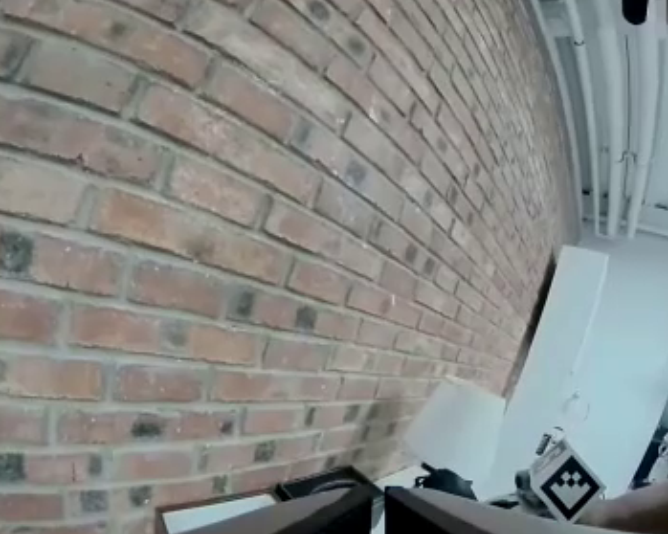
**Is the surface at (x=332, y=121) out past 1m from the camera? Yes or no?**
No

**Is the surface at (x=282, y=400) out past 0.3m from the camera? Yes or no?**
Yes

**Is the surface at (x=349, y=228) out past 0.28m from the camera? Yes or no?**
Yes

